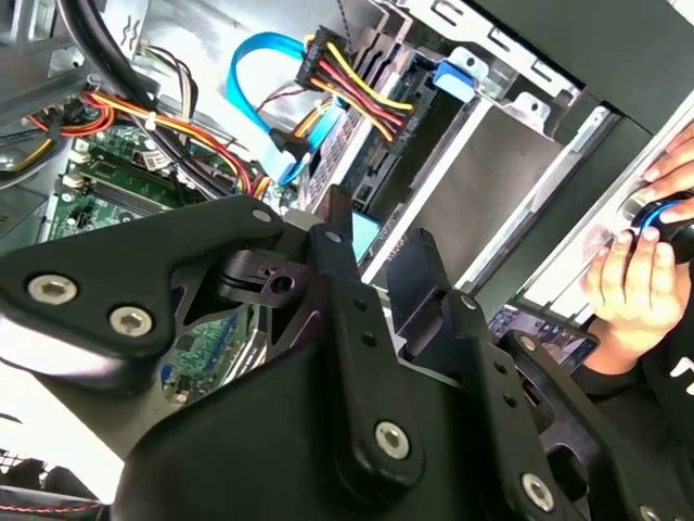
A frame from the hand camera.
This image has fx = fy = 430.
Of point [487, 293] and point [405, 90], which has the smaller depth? point [405, 90]
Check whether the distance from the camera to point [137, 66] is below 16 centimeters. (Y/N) N
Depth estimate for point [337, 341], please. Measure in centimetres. 7.9 centimeters
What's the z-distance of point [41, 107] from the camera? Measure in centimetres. 22.5 centimeters
